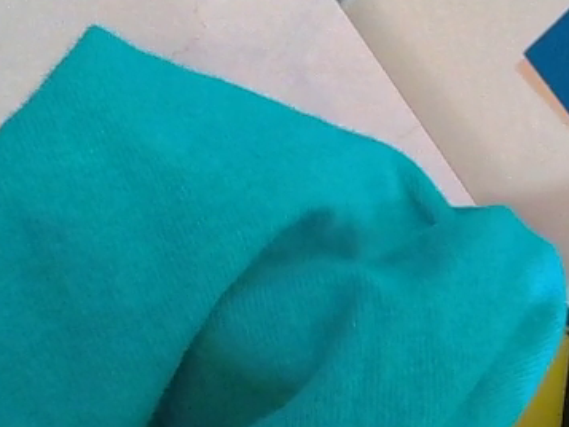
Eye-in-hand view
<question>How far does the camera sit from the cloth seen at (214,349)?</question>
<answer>7.6 cm</answer>
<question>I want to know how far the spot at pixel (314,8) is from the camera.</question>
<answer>73.7 cm</answer>
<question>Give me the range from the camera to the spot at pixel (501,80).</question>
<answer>69.2 cm</answer>
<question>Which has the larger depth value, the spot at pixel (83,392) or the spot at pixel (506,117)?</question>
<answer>The spot at pixel (506,117)</answer>
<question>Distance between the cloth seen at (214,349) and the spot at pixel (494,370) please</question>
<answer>3.3 cm</answer>
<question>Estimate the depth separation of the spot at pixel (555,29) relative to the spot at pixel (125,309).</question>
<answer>56.7 cm</answer>
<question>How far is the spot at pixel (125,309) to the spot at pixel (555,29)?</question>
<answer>67.6 cm</answer>
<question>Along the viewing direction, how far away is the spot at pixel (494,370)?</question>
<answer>6.8 cm</answer>
